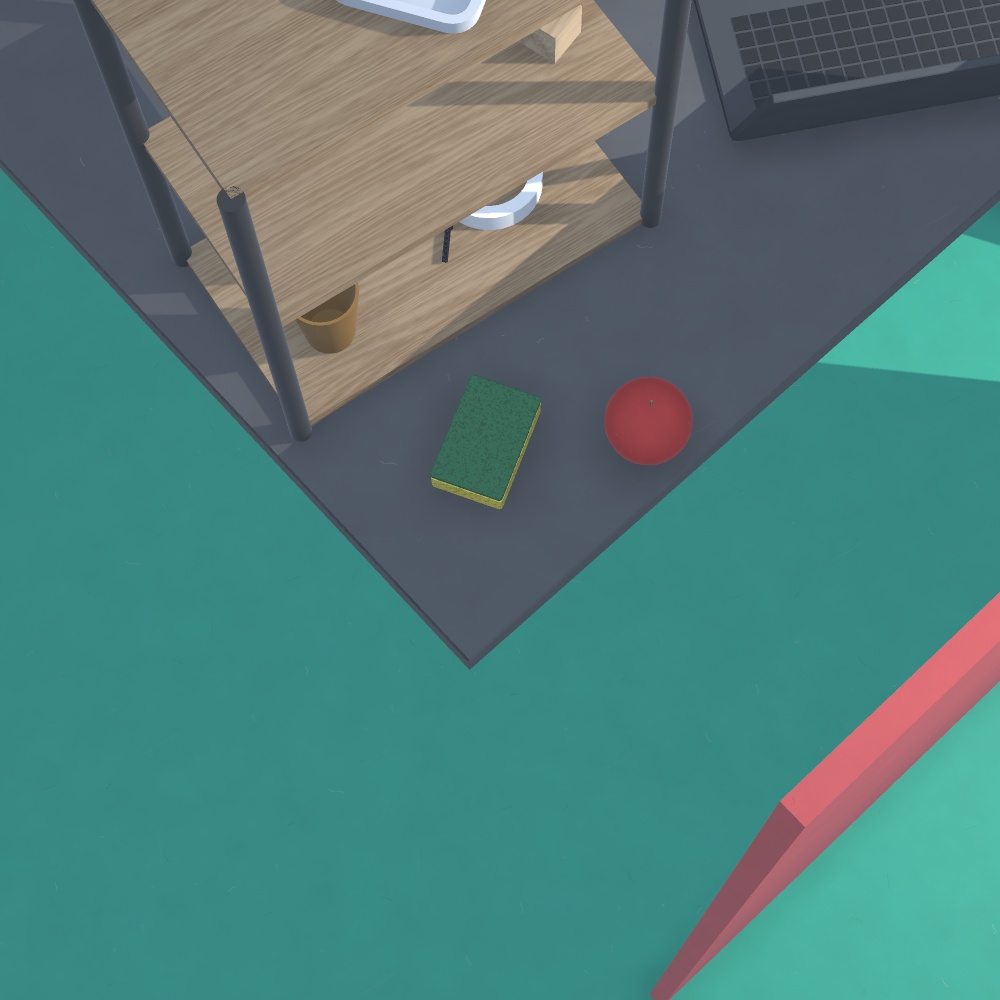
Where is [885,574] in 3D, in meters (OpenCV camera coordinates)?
(0.482, 0.093, 2.389)

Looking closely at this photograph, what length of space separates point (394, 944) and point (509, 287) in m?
0.865

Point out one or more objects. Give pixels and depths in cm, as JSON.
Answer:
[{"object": "sponge", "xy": [486, 441], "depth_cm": 171.5}]

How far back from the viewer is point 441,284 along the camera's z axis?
1788 mm

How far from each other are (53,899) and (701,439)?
103.1 centimetres

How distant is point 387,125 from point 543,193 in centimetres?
25.8

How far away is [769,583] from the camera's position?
2.387 metres

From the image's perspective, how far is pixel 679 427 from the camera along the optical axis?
5.521 ft

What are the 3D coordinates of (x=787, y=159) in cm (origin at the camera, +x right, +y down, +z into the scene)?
(27.7, -32.8, 184.0)

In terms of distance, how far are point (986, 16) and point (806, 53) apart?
183mm

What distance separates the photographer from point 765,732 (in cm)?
232.4

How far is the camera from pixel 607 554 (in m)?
2.402

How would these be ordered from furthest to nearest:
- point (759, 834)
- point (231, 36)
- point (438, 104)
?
point (438, 104), point (231, 36), point (759, 834)

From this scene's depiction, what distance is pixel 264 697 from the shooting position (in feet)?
7.698

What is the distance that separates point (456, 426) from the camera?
1720 mm

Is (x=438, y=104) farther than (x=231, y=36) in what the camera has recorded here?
Yes

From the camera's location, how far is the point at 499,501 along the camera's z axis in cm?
170.4

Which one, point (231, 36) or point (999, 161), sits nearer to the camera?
point (231, 36)
